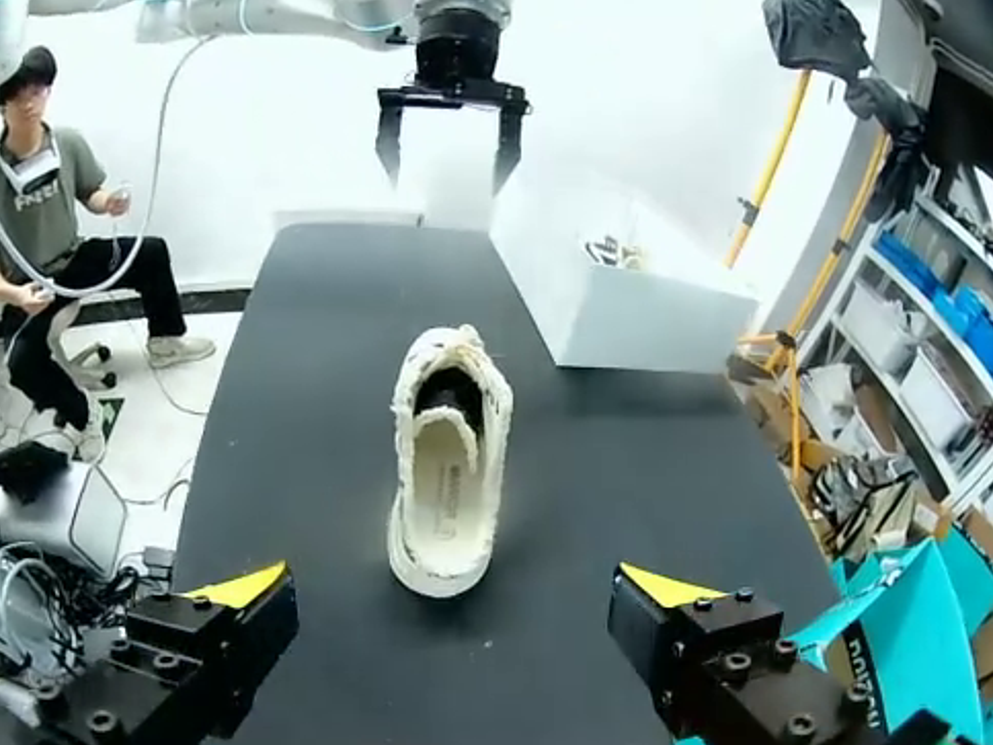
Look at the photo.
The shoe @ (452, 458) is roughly 7 centimetres across.
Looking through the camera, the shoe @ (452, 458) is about 32 centimetres away.
